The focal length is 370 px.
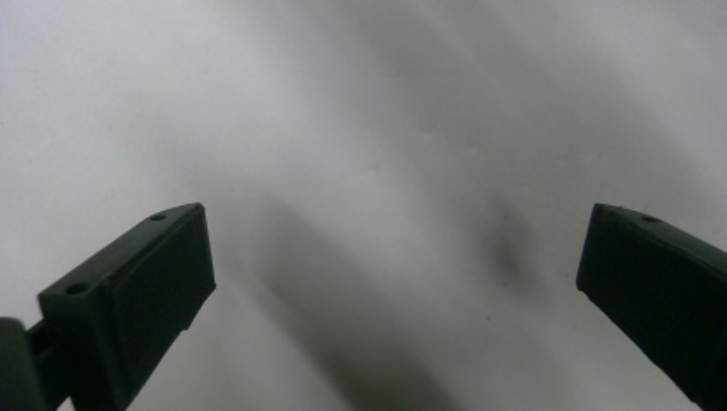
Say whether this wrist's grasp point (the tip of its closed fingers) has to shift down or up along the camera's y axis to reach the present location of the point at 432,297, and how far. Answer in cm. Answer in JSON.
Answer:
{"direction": "down", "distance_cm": 2.2}

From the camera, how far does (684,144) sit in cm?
11.0

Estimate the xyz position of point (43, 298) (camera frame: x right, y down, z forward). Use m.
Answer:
(-0.046, 0.014, 0.053)

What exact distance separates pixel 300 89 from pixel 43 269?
0.323ft

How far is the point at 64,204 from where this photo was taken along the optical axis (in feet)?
0.374

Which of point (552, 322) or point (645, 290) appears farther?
point (552, 322)

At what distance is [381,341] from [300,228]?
44 mm

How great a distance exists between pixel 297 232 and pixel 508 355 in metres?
0.077

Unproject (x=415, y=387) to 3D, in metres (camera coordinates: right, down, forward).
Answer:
(0.017, 0.058, 0.119)

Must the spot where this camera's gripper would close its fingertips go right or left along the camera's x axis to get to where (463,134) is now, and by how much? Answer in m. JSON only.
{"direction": "right", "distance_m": 0.021}

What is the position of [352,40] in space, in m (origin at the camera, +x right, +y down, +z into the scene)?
(-0.003, -0.048, 0.109)

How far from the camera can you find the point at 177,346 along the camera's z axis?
11.8 centimetres

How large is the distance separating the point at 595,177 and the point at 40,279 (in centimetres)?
17.5

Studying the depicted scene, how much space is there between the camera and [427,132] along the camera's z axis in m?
0.111

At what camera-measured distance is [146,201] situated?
0.373 feet

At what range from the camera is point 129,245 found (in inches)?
2.67

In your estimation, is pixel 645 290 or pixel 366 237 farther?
pixel 366 237

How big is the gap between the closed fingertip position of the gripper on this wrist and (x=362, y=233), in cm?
0.9

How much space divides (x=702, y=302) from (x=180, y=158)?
0.414 ft

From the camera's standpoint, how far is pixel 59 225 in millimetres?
115

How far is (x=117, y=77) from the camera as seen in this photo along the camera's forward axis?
110 millimetres

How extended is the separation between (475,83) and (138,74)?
0.329 feet

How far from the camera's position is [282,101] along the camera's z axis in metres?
0.111

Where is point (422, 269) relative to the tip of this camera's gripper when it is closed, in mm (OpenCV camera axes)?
(10, 13, 3)
